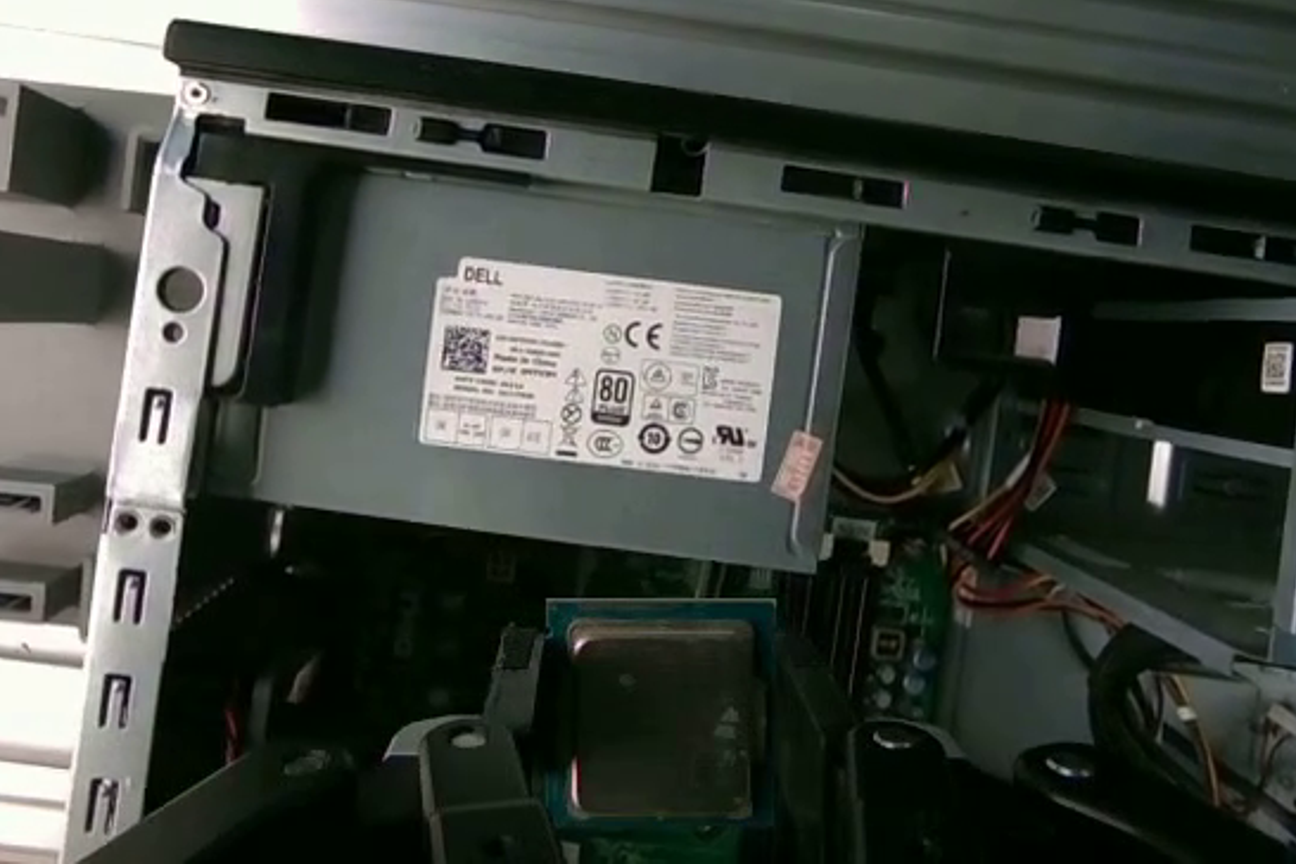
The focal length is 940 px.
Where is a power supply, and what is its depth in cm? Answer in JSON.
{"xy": [556, 354], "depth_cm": 21.1}
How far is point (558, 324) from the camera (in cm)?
21.1
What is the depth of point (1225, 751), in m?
0.375
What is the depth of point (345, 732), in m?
0.348
